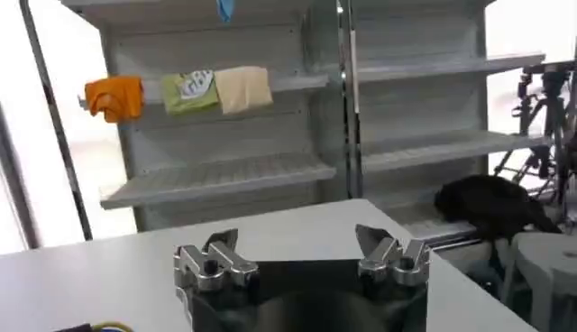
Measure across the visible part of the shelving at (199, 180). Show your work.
Physical span ≈ 87.2 cm
Edges: (117, 192), (325, 164)
Apparent span = √((325 − 117)² + (192 − 164)²) = 210 px
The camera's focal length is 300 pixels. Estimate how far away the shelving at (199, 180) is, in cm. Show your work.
Distance from the camera = focal length × physical span ÷ apparent span = 300 × 87.2 ÷ 210 = 124.6 cm
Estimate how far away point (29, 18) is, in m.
0.866
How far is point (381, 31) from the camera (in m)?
1.540
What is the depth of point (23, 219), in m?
1.650
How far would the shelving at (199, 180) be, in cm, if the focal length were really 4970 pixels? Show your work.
Distance from the camera = focal length × physical span ÷ apparent span = 4970 × 87.2 ÷ 210 = 2063.7 cm
